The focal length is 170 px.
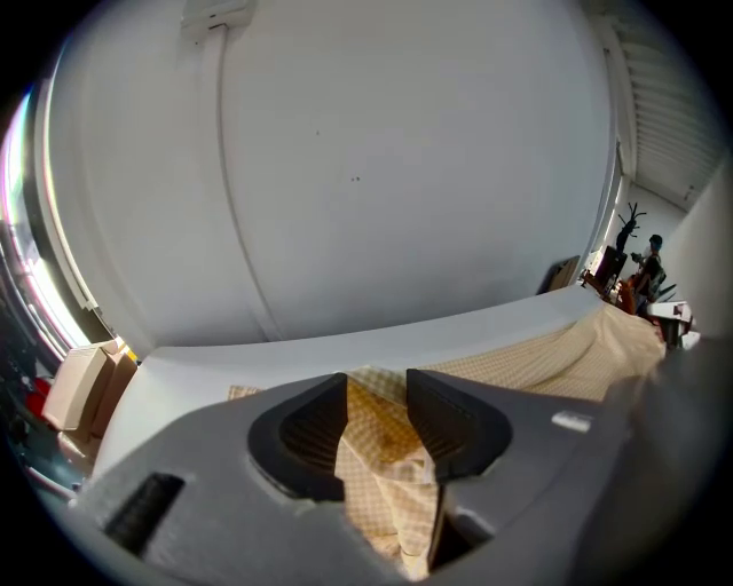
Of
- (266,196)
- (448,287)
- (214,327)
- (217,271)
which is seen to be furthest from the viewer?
(448,287)

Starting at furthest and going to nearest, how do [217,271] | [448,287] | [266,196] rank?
[448,287], [217,271], [266,196]

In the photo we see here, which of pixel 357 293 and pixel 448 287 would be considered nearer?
pixel 357 293

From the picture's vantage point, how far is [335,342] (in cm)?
25.5

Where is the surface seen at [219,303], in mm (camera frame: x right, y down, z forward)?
(-247, 20, 229)

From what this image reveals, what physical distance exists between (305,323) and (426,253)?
254 millimetres

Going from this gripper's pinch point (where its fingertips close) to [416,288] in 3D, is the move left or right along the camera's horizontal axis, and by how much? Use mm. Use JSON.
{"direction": "right", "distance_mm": 82}

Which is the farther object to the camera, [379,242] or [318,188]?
[379,242]

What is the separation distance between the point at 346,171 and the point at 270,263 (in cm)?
16.5

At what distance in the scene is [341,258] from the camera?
0.847 ft

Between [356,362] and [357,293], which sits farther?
[357,293]

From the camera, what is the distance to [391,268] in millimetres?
294

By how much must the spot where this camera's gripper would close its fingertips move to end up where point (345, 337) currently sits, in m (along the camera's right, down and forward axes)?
(-0.048, 0.019, 0.156)

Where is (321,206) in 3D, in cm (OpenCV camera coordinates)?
(-6.5, -11.3, 21.0)

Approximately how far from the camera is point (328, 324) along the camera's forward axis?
0.32 metres

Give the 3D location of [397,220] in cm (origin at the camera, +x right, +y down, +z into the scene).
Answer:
(4.1, -10.9, 25.1)

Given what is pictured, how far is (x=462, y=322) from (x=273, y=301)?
324 millimetres

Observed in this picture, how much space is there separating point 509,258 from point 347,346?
1.499ft

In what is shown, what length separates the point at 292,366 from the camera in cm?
21.6

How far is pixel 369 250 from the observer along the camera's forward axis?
26.4cm

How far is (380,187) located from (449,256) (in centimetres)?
18.9

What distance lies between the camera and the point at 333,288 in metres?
0.28

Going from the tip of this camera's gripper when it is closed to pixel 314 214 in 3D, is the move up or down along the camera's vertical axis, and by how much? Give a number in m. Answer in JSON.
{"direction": "up", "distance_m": 0.156}

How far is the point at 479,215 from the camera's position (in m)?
0.29

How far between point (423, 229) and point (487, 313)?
0.20 meters

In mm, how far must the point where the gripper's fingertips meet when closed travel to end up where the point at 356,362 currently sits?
126

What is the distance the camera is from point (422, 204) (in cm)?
24.7
